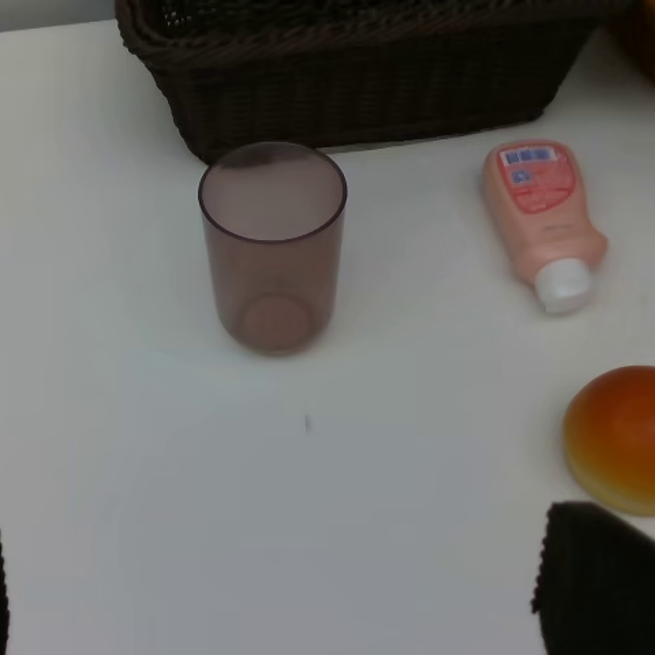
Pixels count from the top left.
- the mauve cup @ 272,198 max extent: 10.7 cm
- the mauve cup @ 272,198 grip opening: 6.1 cm
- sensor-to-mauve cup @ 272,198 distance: 41.0 cm
